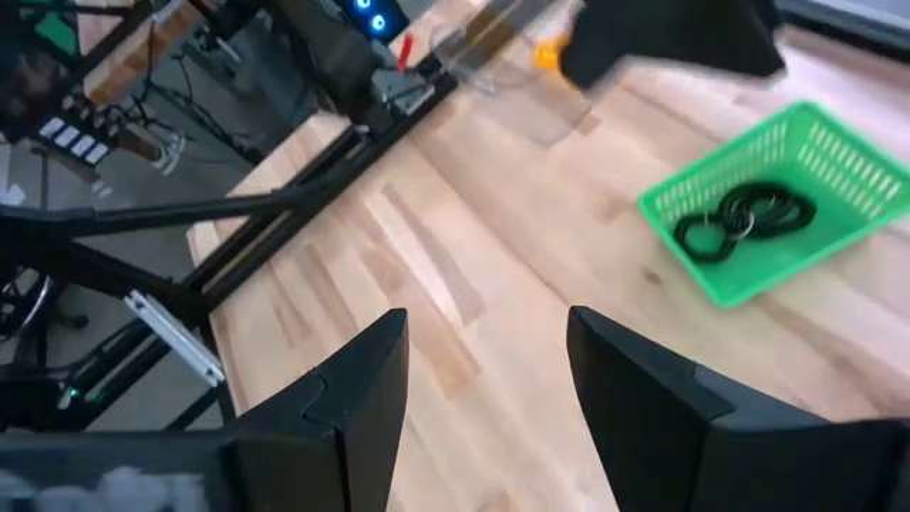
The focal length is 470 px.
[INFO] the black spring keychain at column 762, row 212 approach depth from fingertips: 280 mm
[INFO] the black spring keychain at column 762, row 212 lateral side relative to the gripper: Right
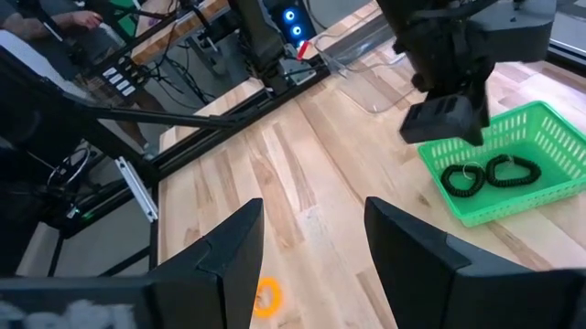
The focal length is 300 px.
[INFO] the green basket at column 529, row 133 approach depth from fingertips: 274 mm
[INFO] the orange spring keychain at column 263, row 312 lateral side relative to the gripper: Left
